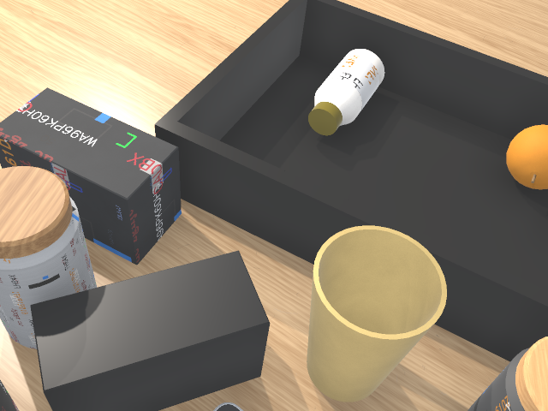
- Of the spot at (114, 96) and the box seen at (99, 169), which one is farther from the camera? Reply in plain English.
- Looking at the box seen at (99, 169) and the spot at (114, 96), the one further back is the spot at (114, 96).
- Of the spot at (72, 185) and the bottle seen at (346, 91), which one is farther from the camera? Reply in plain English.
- Looking at the bottle seen at (346, 91) and the spot at (72, 185), the one further back is the bottle seen at (346, 91).
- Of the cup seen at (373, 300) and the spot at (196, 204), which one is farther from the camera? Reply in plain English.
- Looking at the spot at (196, 204) and the cup seen at (373, 300), the one further back is the spot at (196, 204).
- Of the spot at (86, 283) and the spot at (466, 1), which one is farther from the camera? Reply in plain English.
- Looking at the spot at (466, 1) and the spot at (86, 283), the one further back is the spot at (466, 1).
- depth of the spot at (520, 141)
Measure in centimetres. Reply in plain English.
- From the viewpoint of this photo, the spot at (520, 141) is 52.9 centimeters away.
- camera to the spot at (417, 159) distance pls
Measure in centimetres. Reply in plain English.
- The camera sees the spot at (417, 159) at a depth of 56.7 centimeters.
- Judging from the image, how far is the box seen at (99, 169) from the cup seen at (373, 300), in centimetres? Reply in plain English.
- The distance of the box seen at (99, 169) from the cup seen at (373, 300) is about 21.3 centimeters.
